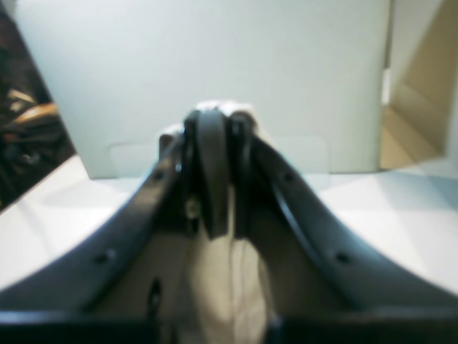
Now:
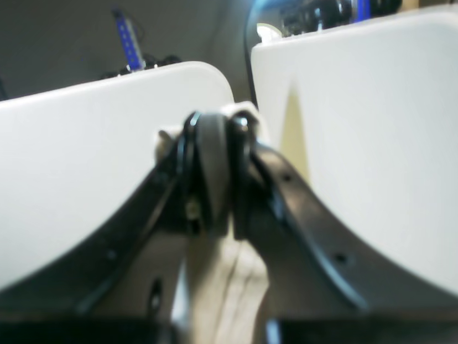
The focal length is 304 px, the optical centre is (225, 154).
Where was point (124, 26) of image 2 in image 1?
out of view
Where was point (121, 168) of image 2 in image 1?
[260, 44]
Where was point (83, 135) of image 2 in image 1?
[230, 5]
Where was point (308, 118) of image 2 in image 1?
out of view
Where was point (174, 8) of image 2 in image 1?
out of view
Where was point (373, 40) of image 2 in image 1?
out of view
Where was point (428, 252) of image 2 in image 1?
out of view
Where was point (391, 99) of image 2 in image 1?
out of view
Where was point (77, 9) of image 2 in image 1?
out of view
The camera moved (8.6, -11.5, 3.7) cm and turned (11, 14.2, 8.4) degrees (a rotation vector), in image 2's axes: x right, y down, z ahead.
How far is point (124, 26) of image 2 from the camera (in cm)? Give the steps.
Same point in image 1: out of view, so can't triangulate
Estimated depth ≈ 137.7 cm
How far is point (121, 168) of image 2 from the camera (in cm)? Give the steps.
Same point in image 1: (260, 44)
Lens distortion: small
With the camera's turn undone = (260, 44) rotated by (-11, -14.2, -8.4) degrees = (173, 108)
Shift in y = 108 - 168 = -60 px
Pixels from centre = 108 - 154 = -46 px
Depth = (focal length * move down - pixels from centre * move ahead) / shift = (304 * (-11.5) - (-46) * 3.7) / (-60) = (-3496 - (-170.2)) / (-60) = -3325.8 / (-60) = 55.4 cm
